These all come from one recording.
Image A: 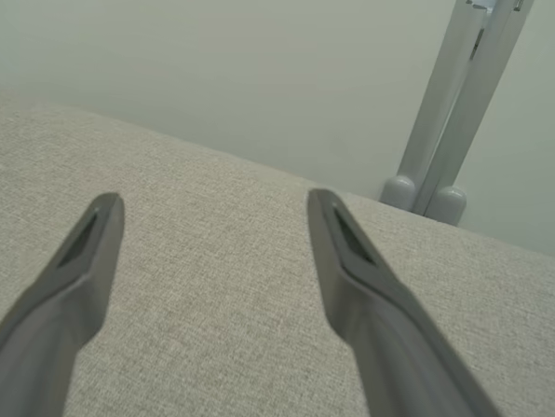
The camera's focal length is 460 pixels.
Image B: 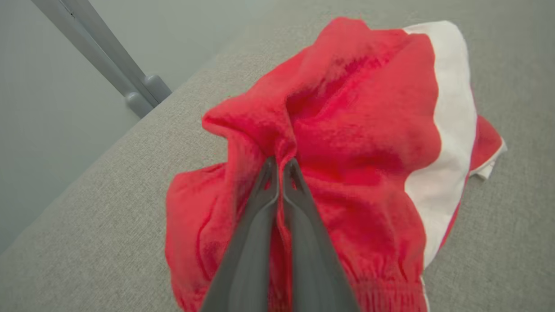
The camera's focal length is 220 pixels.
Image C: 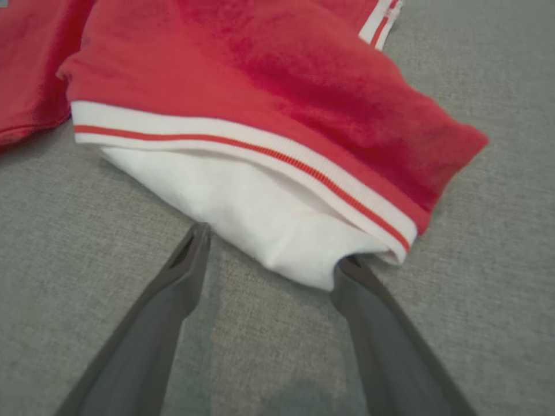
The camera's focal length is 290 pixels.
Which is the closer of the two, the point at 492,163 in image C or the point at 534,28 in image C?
The point at 492,163 in image C
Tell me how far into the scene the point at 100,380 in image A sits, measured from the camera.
About 17.7 cm
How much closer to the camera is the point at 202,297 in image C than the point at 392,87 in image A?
47.1 cm
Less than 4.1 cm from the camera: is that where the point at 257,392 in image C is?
Nope
